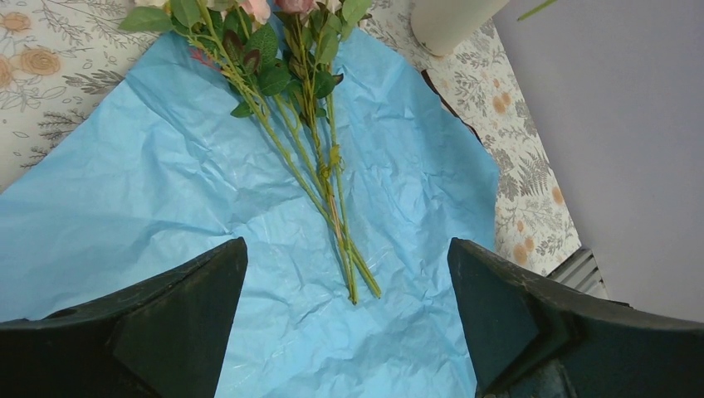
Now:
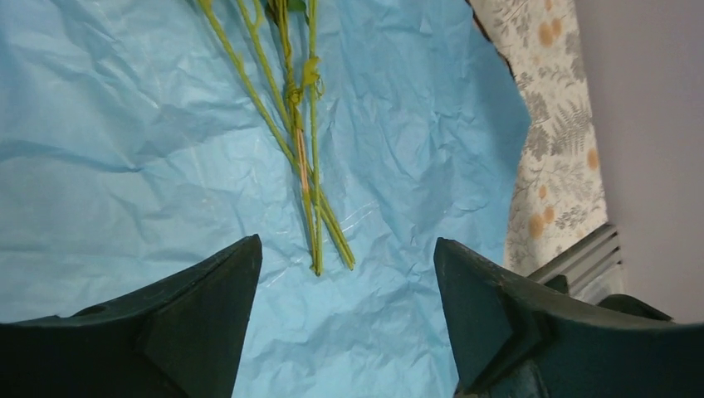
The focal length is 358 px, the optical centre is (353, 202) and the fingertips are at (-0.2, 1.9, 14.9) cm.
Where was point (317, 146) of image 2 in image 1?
[344, 206]
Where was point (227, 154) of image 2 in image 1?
[283, 218]
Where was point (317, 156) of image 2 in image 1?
[345, 213]
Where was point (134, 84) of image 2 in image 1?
[221, 176]
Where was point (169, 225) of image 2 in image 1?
[250, 271]
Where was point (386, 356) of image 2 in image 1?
[415, 366]
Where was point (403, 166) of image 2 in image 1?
[407, 215]
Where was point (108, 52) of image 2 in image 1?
[205, 158]
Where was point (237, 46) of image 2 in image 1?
[284, 143]
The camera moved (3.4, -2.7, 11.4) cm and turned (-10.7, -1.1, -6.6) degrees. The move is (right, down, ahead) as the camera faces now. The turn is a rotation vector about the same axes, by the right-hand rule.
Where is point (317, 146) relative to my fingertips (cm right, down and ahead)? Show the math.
In image 1: (344, 206)
Lens distortion: small
With the camera's turn undone = (344, 206) rotated by (10.7, 1.1, 6.6) degrees = (354, 138)
Disparity in x = 354 − 317 = 37 px
Pixels from centre = 354 − 353 = 1 px
Depth = (focal length × move right − pixels from centre × move ahead) ÷ disparity = (358 × 3.4 − 1 × 11.4) ÷ 37 = (1217.2 − 11.4) ÷ 37 = 1205.8 ÷ 37 = 32.6 cm
Right of the camera = (x − centre x) × depth ÷ focal length = (317 − 353) × 32.6 ÷ 358 = -3.3 cm
Down from the camera = (y − centre y) × depth ÷ focal length = (146 − 202) × 32.6 ÷ 358 = -5.1 cm
Offset = (right, down, depth) − fingertips = (-3.3, -5.1, 32.6) − (-0.2, 1.9, 14.9) = (-3.1, -7.0, 17.7) cm
Would closing now pinch that exact spot? no
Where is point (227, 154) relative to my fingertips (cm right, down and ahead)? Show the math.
In image 1: (283, 218)
Lens distortion: small
With the camera's turn undone = (283, 218) rotated by (10.7, 1.1, 6.6) degrees = (292, 143)
Disparity in x = 292 − 227 = 65 px
Pixels from centre = 292 − 353 = -61 px
Depth = (focal length × move right − pixels from centre × move ahead) ÷ disparity = (358 × 3.4 − (-61) × 11.4) ÷ 65 = (1217.2 − (-695.4)) ÷ 65 = 1912.6 ÷ 65 = 29.4 cm
Right of the camera = (x − centre x) × depth ÷ focal length = (227 − 353) × 29.4 ÷ 358 = -10.3 cm
Down from the camera = (y − centre y) × depth ÷ focal length = (154 − 202) × 29.4 ÷ 358 = -3.9 cm
Offset = (right, down, depth) − fingertips = (-10.3, -3.9, 29.4) − (-0.2, 1.9, 14.9) = (-10.1, -5.8, 14.5) cm
Would closing now pinch that exact spot? no
